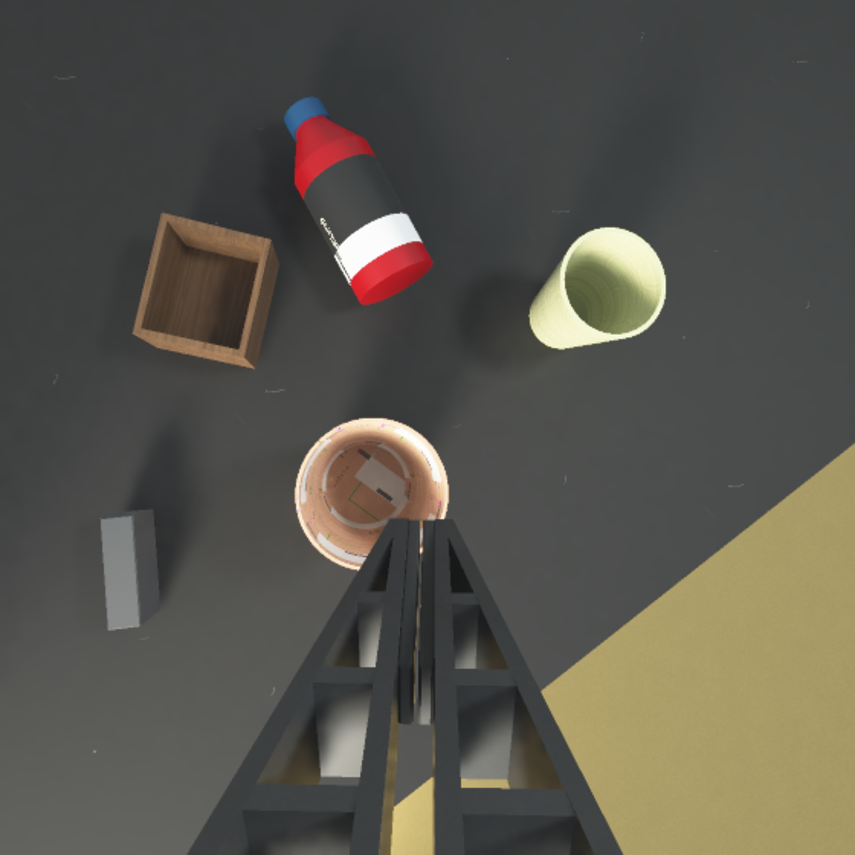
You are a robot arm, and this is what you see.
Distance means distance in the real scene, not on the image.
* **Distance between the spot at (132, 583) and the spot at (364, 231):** 27.3 centimetres
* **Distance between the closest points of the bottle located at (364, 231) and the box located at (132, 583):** 20.6 centimetres
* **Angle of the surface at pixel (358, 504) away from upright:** 90 deg
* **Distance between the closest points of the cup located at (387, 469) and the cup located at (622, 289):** 12.6 centimetres
